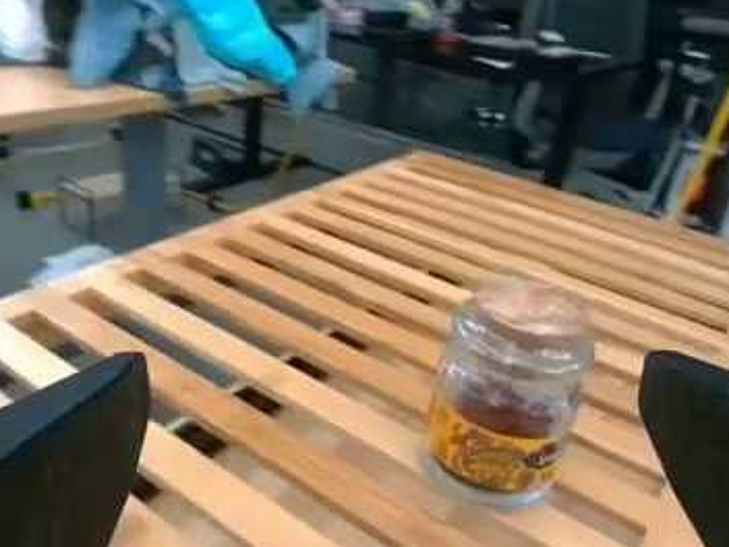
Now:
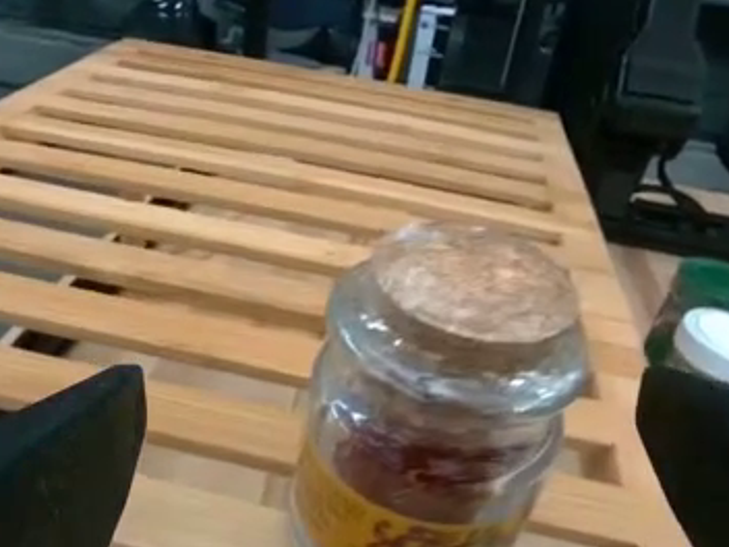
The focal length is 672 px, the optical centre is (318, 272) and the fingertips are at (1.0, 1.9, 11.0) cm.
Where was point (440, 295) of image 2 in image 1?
[505, 309]
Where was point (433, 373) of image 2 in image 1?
[505, 349]
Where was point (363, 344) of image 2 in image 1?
[469, 335]
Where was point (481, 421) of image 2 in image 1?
[526, 376]
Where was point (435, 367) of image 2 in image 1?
[507, 347]
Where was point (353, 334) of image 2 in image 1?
[465, 330]
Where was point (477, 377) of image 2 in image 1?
[524, 352]
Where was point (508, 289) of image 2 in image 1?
[545, 313]
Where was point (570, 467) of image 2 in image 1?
[633, 483]
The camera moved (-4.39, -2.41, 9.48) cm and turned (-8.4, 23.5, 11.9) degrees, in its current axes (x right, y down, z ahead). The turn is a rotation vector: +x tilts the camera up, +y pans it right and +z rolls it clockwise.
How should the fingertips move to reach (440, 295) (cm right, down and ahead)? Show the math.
Match in image 1: (505, 309)
Lens distortion: small
Without the rotation = (505, 309) rotated by (8.4, -23.5, -11.9) degrees = (219, 200)
Disparity in x = 219 - 440 = -221 px
Pixels from centre = 219 - 318 = -99 px
Depth = (focal length · move right - pixels from centre · move ahead) / disparity = (672 · (-4.39) - (-99) · 9.48) / (-221) = (-2950.08 - (-938.52)) / (-221) = -2011.56 / (-221) = 9.1 cm
Right of the camera = (x - centre x) · depth / focal length = (440 - 318) · 9.1 / 672 = 1.7 cm
Down from the camera = (y - centre y) · depth / focal length = (295 - 272) · 9.1 / 672 = 0.3 cm
Offset = (right, down, depth) - fingertips = (1.7, 0.3, 9.1) - (1.0, 1.9, 11.0) = (0.7, -1.6, -1.9) cm
Between the fingers? no
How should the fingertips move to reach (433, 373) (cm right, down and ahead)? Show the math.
Match in image 1: (505, 349)
Lens distortion: small
Without the rotation = (505, 349) rotated by (8.4, -23.5, -11.9) degrees = (227, 238)
Disparity in x = 227 - 433 = -206 px
Pixels from centre = 227 - 318 = -91 px
Depth = (focal length · move right - pixels from centre · move ahead) / disparity = (672 · (-4.39) - (-91) · 9.48) / (-206) = (-2950.08 - (-862.68)) / (-206) = -2087.4 / (-206) = 10.1 cm
Right of the camera = (x - centre x) · depth / focal length = (433 - 318) · 10.1 / 672 = 1.7 cm
Down from the camera = (y - centre y) · depth / focal length = (373 - 272) · 10.1 / 672 = 1.5 cm
Offset = (right, down, depth) - fingertips = (1.7, 1.5, 10.1) - (1.0, 1.9, 11.0) = (0.7, -0.4, -0.9) cm
Between the fingers? yes
